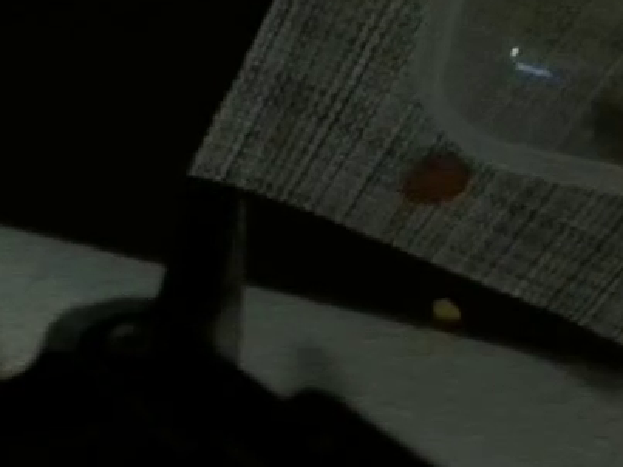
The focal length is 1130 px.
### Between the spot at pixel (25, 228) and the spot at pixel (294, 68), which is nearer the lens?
The nearer one is the spot at pixel (294, 68).

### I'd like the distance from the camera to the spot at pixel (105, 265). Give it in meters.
Its depth is about 0.31 m.

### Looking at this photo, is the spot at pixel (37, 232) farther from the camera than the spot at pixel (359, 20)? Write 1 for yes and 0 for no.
1

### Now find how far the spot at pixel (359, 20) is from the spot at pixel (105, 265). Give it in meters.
The distance is about 0.11 m.

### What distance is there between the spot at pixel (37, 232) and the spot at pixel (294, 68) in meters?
Straight line: 0.10 m.

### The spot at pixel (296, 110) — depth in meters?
That's 0.27 m.

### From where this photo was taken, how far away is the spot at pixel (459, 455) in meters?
I'd estimate 0.31 m.

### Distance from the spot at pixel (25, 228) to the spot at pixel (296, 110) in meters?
About 0.09 m.

